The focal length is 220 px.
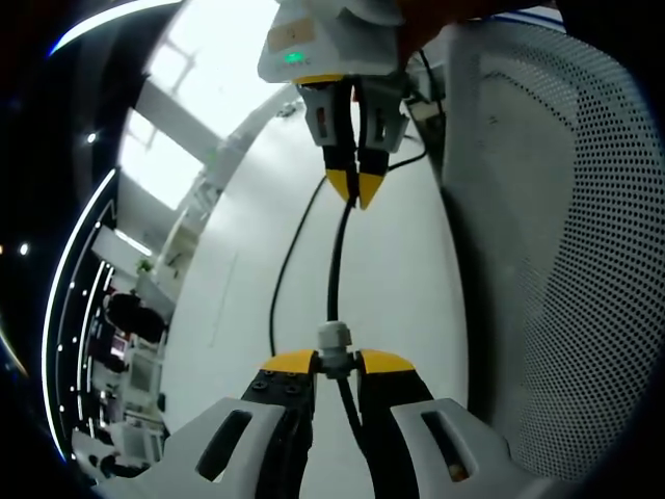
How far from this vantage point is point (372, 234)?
0.332 meters

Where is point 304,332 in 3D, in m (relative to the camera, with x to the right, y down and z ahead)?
(-0.047, 0.122, 0.318)

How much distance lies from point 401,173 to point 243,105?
248.9cm

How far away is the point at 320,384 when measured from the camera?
0.258 meters

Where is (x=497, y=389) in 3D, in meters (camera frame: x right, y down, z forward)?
(0.156, 0.133, 0.139)

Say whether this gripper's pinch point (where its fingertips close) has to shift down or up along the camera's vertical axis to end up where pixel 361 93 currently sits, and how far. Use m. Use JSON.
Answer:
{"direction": "up", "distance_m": 0.168}

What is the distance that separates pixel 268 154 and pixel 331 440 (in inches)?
42.65

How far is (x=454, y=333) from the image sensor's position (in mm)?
196

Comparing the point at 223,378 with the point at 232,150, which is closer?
the point at 223,378

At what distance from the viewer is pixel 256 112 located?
2032mm

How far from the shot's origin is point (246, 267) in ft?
1.729

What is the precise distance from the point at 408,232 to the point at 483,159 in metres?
0.147

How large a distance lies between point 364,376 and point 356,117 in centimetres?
68.5

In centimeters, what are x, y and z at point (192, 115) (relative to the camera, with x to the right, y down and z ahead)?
(-176.2, -167.1, 190.3)

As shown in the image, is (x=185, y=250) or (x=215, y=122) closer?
(x=215, y=122)

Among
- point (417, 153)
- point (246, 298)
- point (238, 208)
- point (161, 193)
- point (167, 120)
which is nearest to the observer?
point (417, 153)

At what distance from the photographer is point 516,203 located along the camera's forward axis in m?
0.139

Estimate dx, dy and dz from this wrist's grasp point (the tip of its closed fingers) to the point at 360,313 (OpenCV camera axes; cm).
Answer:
(2.8, 2.2, 16.4)

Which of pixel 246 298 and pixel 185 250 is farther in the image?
pixel 185 250

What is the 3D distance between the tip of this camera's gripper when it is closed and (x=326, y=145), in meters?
0.154

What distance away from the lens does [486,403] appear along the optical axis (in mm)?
138

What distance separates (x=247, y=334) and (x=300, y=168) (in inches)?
18.60

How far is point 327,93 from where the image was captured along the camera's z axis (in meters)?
0.131

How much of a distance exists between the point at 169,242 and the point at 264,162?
2.780 m

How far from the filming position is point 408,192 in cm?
32.6

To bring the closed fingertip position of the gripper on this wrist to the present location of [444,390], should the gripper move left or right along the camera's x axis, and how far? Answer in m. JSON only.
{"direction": "right", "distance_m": 0.106}

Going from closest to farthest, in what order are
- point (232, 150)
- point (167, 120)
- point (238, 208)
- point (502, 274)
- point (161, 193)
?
point (502, 274) → point (238, 208) → point (232, 150) → point (167, 120) → point (161, 193)
